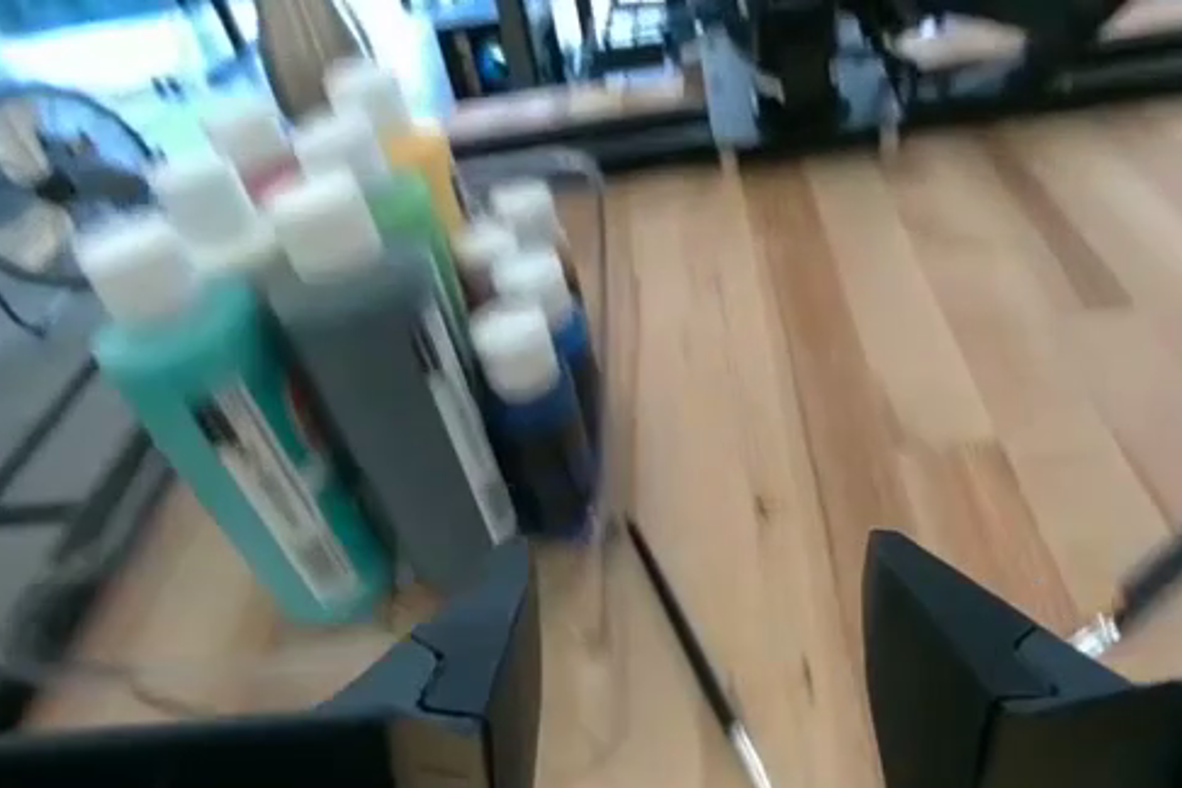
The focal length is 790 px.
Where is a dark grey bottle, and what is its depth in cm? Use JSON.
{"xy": [353, 305], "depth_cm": 22.8}
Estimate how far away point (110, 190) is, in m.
2.341
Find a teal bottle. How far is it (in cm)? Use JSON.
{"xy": [186, 351], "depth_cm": 22.7}
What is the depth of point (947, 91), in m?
0.523
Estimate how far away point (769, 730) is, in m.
0.258
